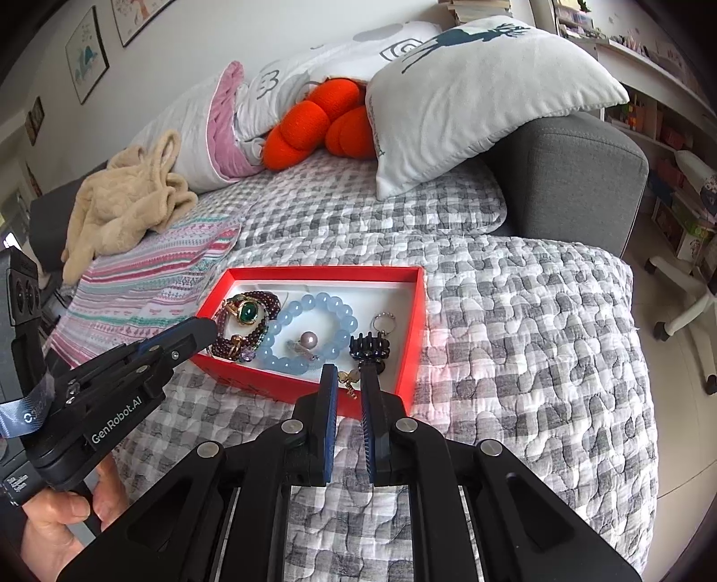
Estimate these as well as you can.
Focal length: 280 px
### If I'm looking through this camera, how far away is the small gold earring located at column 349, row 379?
About 0.133 metres.

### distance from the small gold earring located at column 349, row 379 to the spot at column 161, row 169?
About 0.886 metres.

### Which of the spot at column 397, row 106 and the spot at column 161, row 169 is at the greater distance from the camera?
The spot at column 161, row 169.

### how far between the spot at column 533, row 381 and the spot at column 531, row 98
About 0.294 metres.

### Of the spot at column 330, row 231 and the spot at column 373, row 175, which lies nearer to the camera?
The spot at column 330, row 231.

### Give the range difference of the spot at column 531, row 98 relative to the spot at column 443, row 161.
About -0.128 metres.

